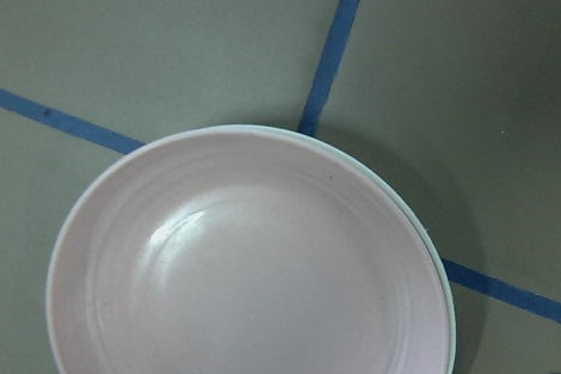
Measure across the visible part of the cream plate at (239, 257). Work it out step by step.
True span ≈ 20.4 cm
Edges: (47, 300), (451, 300)
Span in the image = 451 − 47 = 404 px
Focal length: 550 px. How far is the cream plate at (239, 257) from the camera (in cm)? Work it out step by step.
Distance = focal length × true span ÷ span in the image = 550 × 20.4 ÷ 404 = 27.8 cm
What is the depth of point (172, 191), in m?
0.283
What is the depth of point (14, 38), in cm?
30.0
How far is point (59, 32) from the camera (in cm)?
29.5
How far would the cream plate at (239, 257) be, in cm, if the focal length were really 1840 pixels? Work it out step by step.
Distance = focal length × true span ÷ span in the image = 1840 × 20.4 ÷ 404 = 92.9 cm
